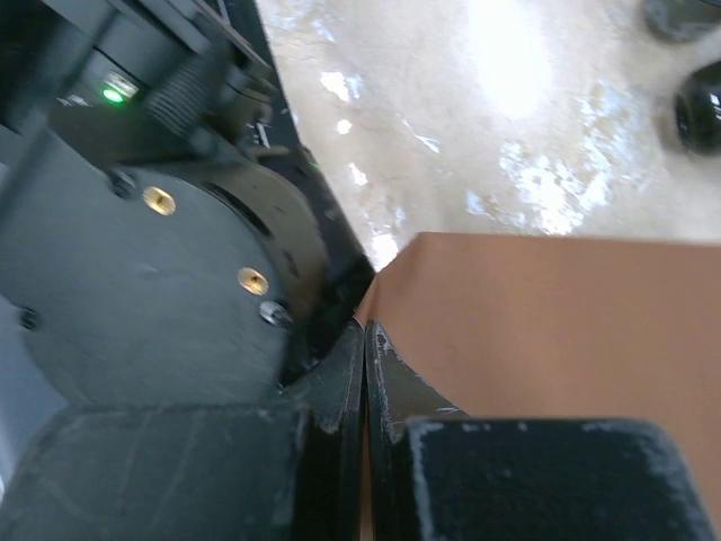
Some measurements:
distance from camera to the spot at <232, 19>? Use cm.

Around 44.8 centimetres

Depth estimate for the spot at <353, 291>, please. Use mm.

Around 164 millimetres

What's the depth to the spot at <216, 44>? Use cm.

Around 13.7 centimetres

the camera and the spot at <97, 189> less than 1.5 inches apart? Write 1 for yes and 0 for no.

0

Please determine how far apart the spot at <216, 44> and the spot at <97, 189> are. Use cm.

Around 8.1 centimetres

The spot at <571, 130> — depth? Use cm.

Around 37.6 centimetres

